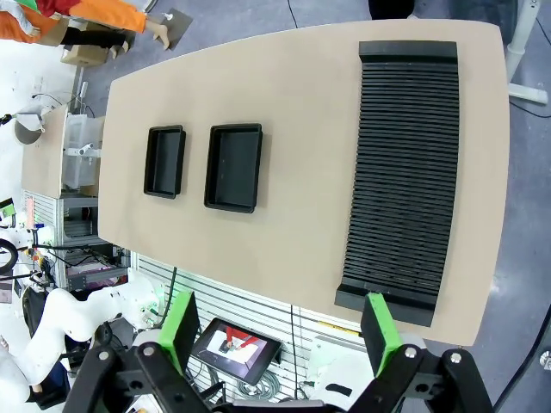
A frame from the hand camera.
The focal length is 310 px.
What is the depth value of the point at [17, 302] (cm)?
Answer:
around 220.5 centimetres
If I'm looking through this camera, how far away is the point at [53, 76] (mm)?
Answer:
around 2628 millimetres
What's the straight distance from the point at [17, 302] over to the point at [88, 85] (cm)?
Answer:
around 242.8 centimetres
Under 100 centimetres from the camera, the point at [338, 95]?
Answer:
yes
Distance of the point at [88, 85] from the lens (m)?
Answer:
around 2.791 metres
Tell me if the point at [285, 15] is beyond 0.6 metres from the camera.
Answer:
yes
